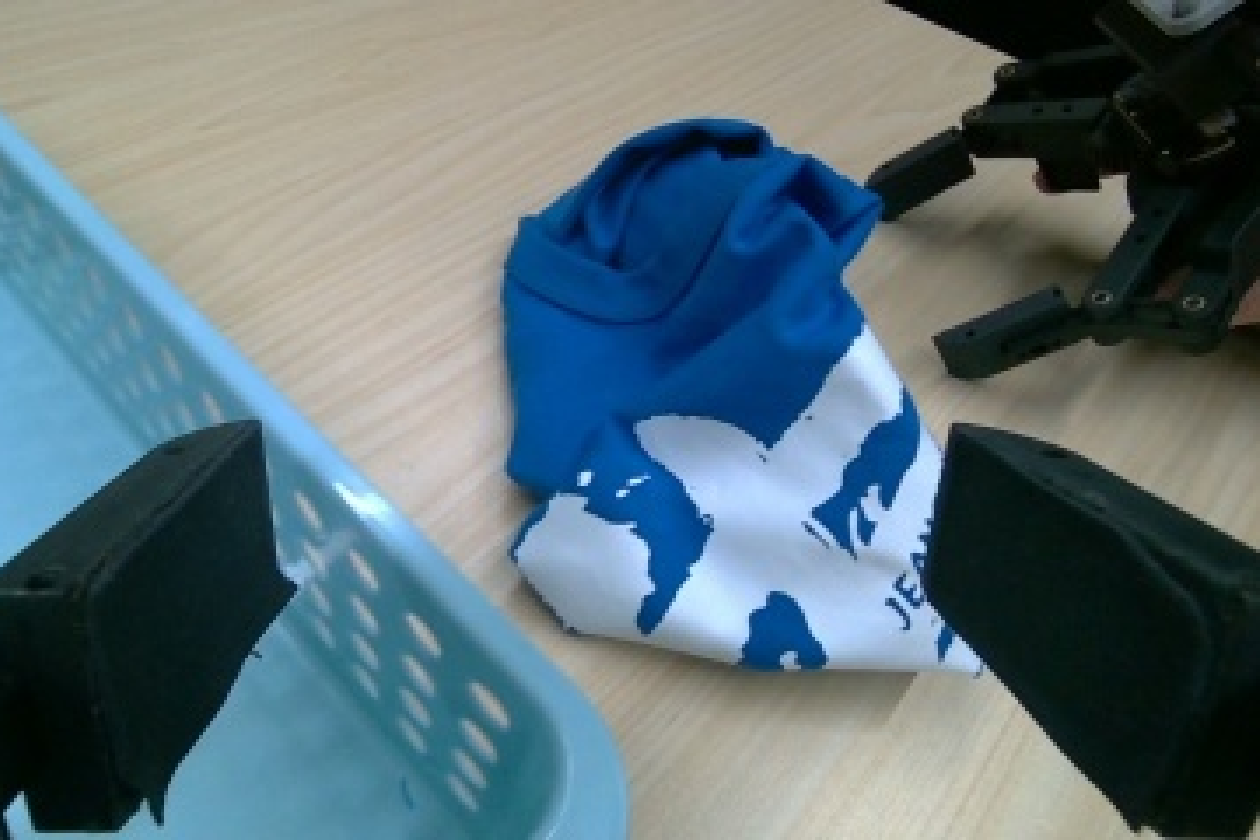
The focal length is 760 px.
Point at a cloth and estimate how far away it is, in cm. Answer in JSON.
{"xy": [729, 456], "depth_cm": 18.8}
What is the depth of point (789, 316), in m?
0.178
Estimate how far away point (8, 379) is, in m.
0.225
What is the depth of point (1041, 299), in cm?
24.3
